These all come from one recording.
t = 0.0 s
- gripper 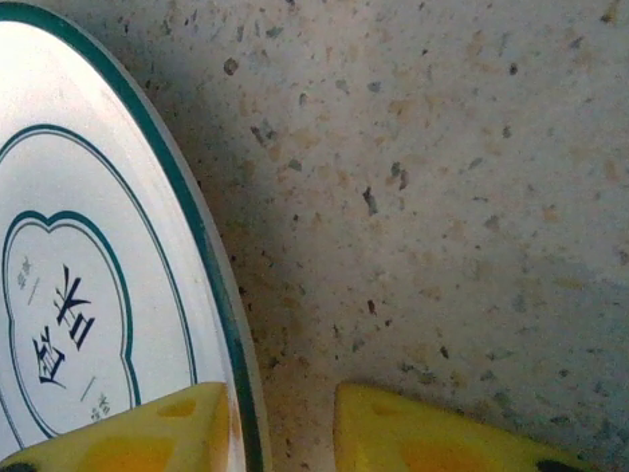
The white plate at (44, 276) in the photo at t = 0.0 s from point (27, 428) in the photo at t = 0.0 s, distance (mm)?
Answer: 60 mm
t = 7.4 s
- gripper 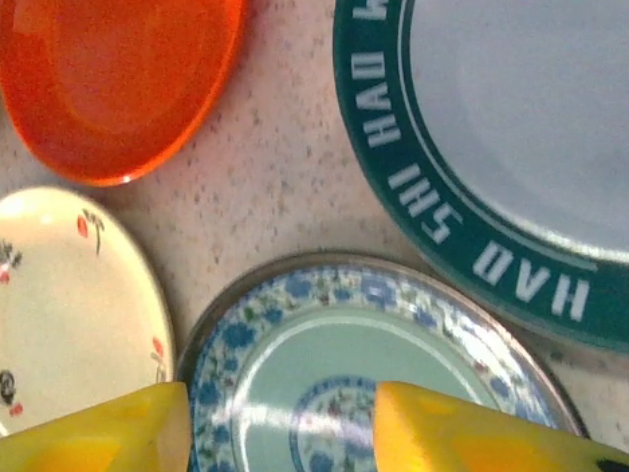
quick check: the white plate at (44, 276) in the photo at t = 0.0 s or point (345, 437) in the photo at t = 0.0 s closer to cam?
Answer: point (345, 437) in the photo at t = 0.0 s
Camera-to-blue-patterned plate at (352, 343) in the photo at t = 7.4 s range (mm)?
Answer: 192 mm
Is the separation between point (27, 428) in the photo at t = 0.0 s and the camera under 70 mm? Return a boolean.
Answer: false
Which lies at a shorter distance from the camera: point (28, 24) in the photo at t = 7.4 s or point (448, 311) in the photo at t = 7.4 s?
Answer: point (448, 311) in the photo at t = 7.4 s
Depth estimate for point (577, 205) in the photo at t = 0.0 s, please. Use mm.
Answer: 70 mm
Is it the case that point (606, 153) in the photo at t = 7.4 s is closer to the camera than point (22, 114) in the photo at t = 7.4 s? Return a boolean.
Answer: true
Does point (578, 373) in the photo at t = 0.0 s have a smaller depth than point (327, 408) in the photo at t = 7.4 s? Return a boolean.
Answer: true
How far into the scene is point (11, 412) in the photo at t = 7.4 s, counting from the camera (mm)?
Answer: 266 mm
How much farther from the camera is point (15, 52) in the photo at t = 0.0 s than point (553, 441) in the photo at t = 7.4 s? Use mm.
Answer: 48 mm
